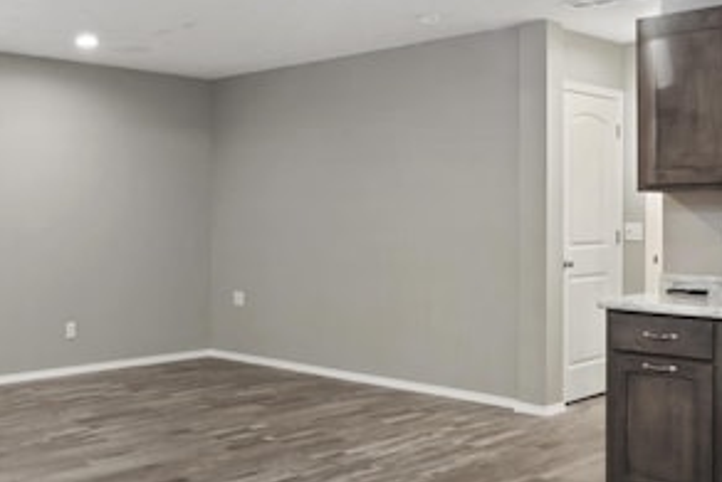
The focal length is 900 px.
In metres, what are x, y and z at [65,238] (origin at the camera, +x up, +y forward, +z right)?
(0.01, 7.04, -2.39)

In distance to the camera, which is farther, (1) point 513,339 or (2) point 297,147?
(2) point 297,147

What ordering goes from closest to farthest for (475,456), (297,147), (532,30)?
(475,456)
(532,30)
(297,147)

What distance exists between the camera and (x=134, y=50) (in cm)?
662

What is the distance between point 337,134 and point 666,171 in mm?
3333

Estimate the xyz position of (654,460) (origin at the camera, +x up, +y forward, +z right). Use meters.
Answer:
(-0.91, 4.08, 1.20)

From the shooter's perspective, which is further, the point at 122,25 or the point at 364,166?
the point at 364,166

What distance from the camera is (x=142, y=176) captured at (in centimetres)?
759

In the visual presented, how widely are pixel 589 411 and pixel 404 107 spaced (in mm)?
2450

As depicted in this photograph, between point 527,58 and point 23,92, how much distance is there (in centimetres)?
377

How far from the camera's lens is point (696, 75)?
4.21 m

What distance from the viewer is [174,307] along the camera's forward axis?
792 centimetres

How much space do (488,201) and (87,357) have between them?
3.45m

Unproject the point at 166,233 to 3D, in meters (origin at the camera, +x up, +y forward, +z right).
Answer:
(0.06, 7.83, -1.72)

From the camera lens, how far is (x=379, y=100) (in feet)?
22.8

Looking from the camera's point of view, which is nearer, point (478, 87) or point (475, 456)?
point (475, 456)

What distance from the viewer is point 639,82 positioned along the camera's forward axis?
437cm

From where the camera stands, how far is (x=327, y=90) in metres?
7.27

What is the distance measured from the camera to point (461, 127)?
6482 millimetres

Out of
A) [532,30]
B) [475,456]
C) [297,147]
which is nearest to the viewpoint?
[475,456]

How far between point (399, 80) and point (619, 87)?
159cm

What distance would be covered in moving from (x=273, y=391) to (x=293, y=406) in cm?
51

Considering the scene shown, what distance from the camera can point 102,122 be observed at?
7.26 meters
